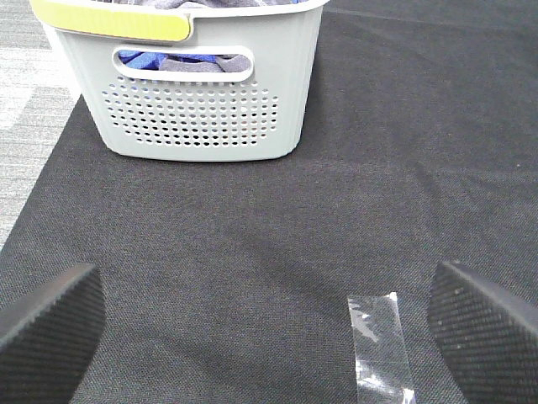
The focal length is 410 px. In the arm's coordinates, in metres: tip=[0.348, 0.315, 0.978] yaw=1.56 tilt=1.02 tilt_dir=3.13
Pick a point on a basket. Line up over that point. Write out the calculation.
Basket: at (202, 126)
Spot straight below the gripper: below the picture
Offset right in the picture ≈ -0.061 m
Offset up in the picture ≈ 0.253 m
Picture right, in the arm's axes = (cos(yaw), sin(yaw)) = (cos(1.56), sin(1.56)) = (0.011, 1.000)
Picture up, in the arm's axes = (-sin(yaw), cos(yaw)) = (-1.000, 0.011)
Move = offset right × picture right + offset up × picture up = -0.061 × (0.011, 1.000) + 0.253 × (-1.000, 0.011) = (-0.254, -0.058) m
New position = tip + move = (0.348, 0.315) + (-0.254, -0.058) = (0.094, 0.257) m
Length of the move = √((-0.254)² + (-0.058)²) = 0.261 m
Lined up to begin with (within 0.02 m)? 0.261 ≥ 0.02, so no
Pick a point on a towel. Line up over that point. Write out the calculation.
Towel: at (237, 63)
Spot straight below the gripper: below the picture
Offset right in the picture ≈ -0.023 m
Offset up in the picture ≈ 0.259 m
Picture right, in the arm's axes = (cos(yaw), sin(yaw)) = (cos(1.56), sin(1.56)) = (0.011, 1.000)
Picture up, in the arm's axes = (-sin(yaw), cos(yaw)) = (-1.000, 0.011)
Move = offset right × picture right + offset up × picture up = -0.023 × (0.011, 1.000) + 0.259 × (-1.000, 0.011) = (-0.259, -0.020) m
New position = tip + move = (0.348, 0.315) + (-0.259, -0.020) = (0.089, 0.295) m
Length of the move = √((-0.259)² + (-0.020)²) = 0.260 m
Lined up to begin with (within 0.02 m)? 0.260 ≥ 0.02, so no
